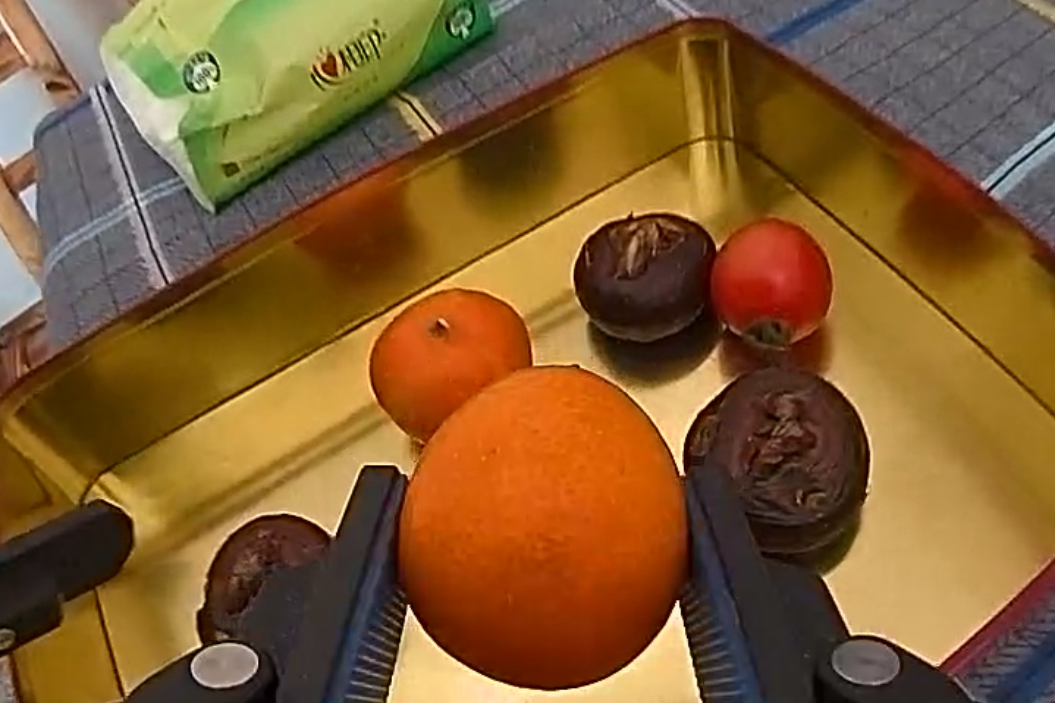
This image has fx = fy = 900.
[INFO] the orange located at (542, 520) grasp width: 4 cm
[INFO] depth to the orange located at (542, 520): 10 cm
